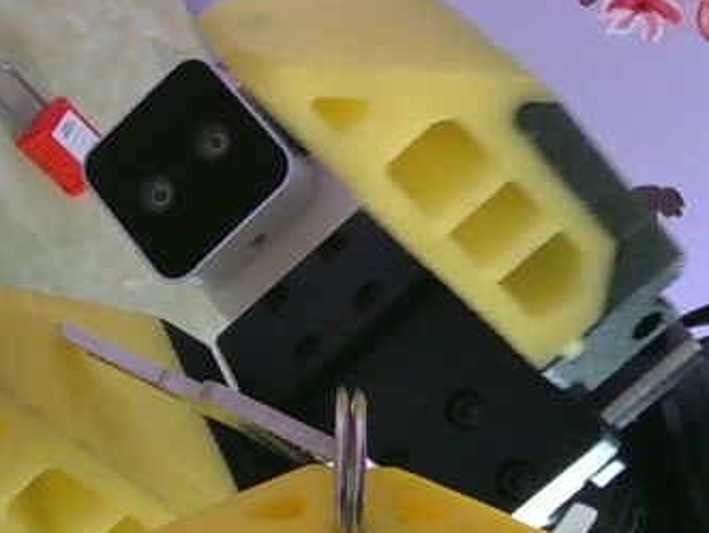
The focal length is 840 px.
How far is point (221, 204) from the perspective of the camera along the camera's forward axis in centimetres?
16.6

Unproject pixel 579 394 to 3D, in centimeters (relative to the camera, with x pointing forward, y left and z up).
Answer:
(13.8, -3.6, -2.0)

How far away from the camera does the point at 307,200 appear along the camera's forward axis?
172mm

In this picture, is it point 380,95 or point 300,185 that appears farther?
point 300,185

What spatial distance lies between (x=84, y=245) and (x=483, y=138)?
0.418 metres

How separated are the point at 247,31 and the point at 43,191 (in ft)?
1.346

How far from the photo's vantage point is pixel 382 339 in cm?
16.0

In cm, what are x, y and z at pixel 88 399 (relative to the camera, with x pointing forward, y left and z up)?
(11.9, 3.7, -1.8)

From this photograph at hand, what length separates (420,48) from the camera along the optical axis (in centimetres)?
9.4

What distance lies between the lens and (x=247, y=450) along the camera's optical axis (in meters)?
0.153

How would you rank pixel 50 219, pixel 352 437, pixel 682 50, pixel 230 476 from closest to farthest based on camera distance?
pixel 352 437
pixel 230 476
pixel 50 219
pixel 682 50

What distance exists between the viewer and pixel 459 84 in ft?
0.305

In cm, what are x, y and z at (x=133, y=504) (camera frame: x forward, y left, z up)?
(11.2, 2.9, -3.1)

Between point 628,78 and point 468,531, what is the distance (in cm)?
59.6

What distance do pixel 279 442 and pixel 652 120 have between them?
1.761ft

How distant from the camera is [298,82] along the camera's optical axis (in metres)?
0.087

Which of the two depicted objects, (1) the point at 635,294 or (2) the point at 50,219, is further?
(2) the point at 50,219

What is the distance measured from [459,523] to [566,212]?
0.140 feet

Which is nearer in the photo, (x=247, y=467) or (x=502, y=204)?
(x=502, y=204)

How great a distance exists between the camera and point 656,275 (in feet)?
0.372

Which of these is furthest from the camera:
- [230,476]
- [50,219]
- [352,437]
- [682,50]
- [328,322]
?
[682,50]

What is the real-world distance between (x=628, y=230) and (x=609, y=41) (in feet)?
1.821

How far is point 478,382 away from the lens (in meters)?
0.147
